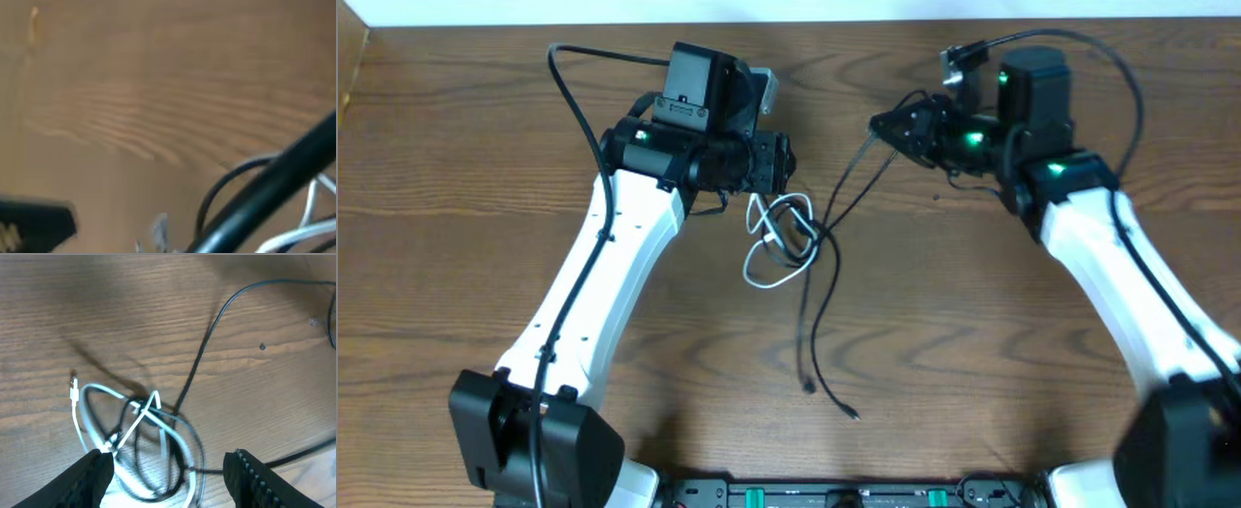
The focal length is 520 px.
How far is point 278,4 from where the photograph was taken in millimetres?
426

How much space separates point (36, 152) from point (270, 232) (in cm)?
53.1

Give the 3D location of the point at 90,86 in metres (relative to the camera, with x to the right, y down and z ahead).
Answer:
(-0.105, -0.055, 0.704)

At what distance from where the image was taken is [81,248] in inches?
26.28

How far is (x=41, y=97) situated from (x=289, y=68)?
21.25 inches

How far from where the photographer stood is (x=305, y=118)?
0.388 m

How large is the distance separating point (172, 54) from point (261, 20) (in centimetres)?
12.9

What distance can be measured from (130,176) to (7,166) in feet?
1.413

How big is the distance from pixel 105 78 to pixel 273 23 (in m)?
0.294

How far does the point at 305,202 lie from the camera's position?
379 millimetres

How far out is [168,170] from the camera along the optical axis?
1.728 ft

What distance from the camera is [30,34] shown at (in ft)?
3.043

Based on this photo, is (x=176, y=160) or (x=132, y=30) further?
(x=132, y=30)

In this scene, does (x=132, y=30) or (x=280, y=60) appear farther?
(x=132, y=30)

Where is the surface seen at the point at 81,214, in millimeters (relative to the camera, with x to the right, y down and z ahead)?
(-113, 115, 679)

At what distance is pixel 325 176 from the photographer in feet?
1.204

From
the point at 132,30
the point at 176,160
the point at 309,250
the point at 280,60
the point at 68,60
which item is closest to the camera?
the point at 309,250

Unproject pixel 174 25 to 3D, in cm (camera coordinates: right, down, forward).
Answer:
(0.6, -10.7, 55.1)

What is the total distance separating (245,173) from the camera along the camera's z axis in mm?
435

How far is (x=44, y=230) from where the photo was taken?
24.5 cm

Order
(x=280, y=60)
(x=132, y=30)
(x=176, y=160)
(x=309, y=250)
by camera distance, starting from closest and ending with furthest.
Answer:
(x=309, y=250) → (x=280, y=60) → (x=176, y=160) → (x=132, y=30)

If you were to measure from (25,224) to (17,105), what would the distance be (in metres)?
0.724
